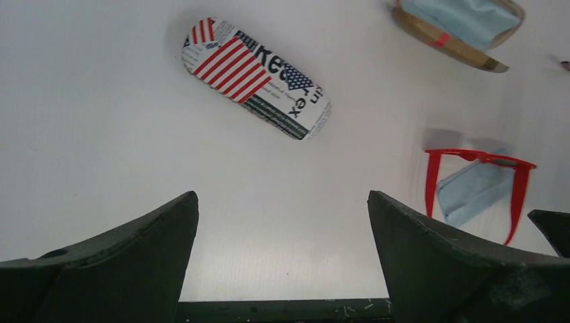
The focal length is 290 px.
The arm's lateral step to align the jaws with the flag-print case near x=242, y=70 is 1.6 inches left.
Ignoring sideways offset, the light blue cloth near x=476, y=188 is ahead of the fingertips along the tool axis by 5.7 inches.
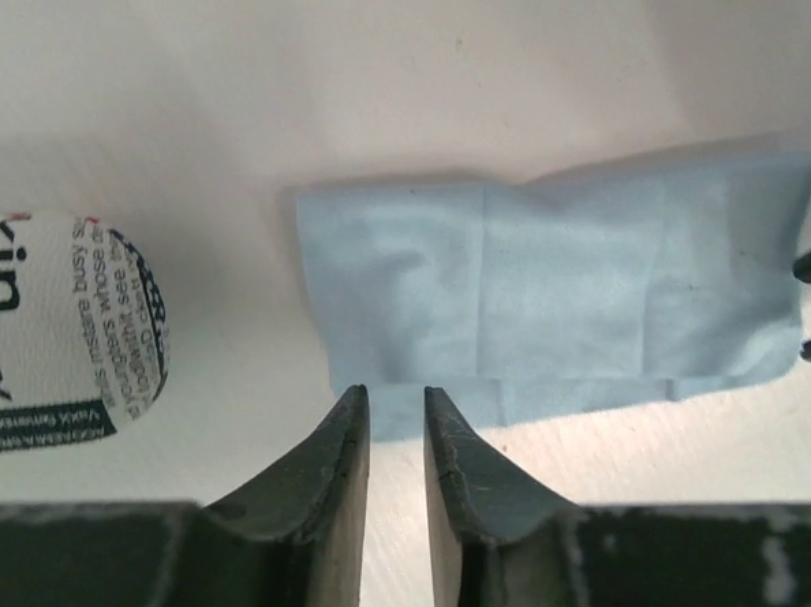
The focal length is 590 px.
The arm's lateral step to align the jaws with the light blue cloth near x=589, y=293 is 2.2 inches right.
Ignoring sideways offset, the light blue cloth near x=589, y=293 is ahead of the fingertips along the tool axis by 1.3 inches.
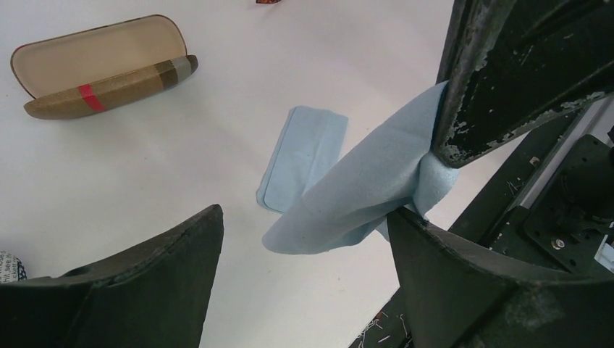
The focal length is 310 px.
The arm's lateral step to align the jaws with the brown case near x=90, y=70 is 8.3 inches left.
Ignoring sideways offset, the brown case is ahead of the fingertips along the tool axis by 7.6 inches.
